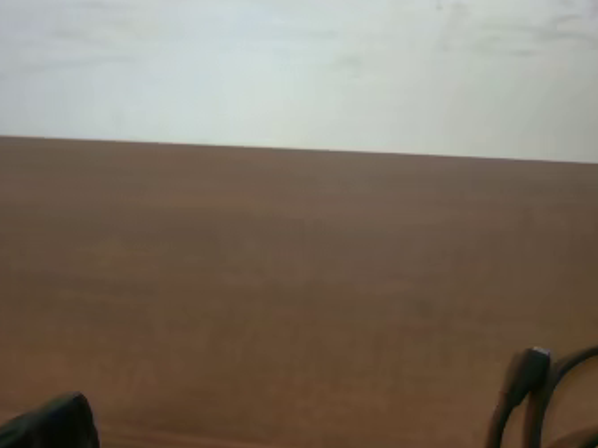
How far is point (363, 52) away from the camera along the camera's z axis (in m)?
0.58

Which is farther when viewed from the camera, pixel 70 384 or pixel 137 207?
pixel 137 207

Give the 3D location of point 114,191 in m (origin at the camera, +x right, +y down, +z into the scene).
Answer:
(-0.171, -0.031, 0.576)

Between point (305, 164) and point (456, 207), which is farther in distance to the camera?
point (305, 164)

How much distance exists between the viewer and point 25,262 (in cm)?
47.4

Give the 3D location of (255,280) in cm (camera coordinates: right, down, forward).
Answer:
(-3.0, 4.1, 43.4)

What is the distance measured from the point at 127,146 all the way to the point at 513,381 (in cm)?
50.4

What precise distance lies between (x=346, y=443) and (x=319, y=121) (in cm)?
39.2

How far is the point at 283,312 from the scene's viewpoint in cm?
39.9

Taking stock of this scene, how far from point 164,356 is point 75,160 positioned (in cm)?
34.8

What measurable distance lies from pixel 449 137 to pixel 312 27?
180mm

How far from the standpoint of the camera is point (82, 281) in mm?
447

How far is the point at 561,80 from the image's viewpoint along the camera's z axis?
1.786 feet

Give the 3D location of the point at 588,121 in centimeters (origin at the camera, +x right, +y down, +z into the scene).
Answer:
(29.6, -10.5, 55.6)

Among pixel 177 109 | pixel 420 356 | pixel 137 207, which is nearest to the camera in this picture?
pixel 420 356

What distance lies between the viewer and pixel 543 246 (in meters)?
0.45

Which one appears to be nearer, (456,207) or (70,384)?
(70,384)

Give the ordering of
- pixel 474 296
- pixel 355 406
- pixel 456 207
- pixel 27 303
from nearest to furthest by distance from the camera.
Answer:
pixel 355 406 → pixel 474 296 → pixel 27 303 → pixel 456 207

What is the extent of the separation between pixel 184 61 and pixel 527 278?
16.28 inches

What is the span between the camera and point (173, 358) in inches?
14.45

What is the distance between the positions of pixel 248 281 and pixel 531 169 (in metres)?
0.32

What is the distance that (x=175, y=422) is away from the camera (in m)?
0.32

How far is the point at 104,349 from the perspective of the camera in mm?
379
